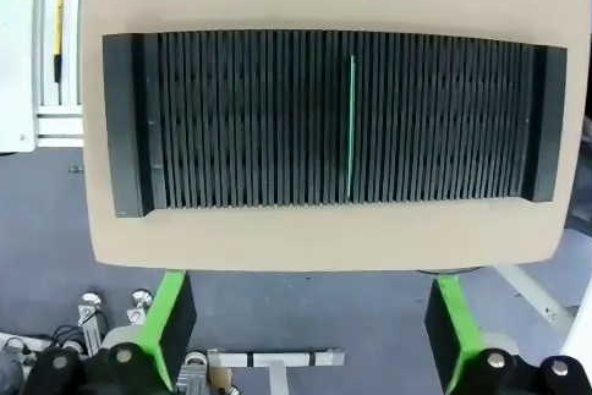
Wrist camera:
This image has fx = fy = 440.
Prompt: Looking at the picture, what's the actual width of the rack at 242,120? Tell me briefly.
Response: From the image, the width of the rack at 242,120 is estimated at 6.9 in.

